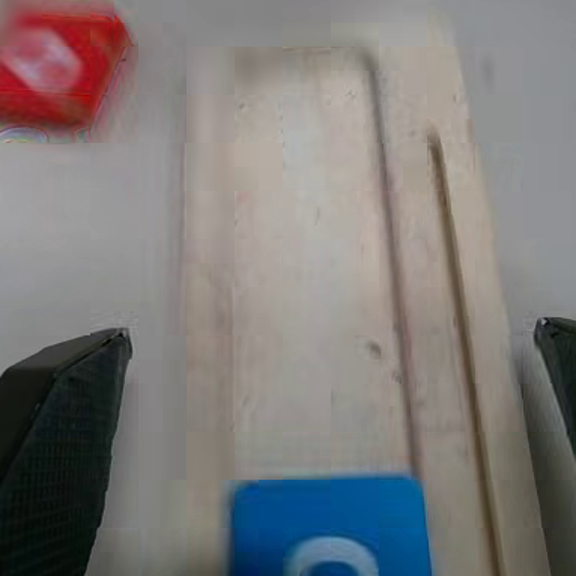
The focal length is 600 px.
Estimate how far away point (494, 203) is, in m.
0.117
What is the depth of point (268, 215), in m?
0.120
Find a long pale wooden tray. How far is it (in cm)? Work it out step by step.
Position in the image: (348, 334)
Endpoints: (188, 348), (509, 348)
Apparent span = 509 - 188 = 321 px
Physical span ~ 5.8 cm
Distance from the camera = focal length * physical span / apparent span = 600 * 5.8 / 321 = 10.8 cm
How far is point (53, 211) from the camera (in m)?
0.126
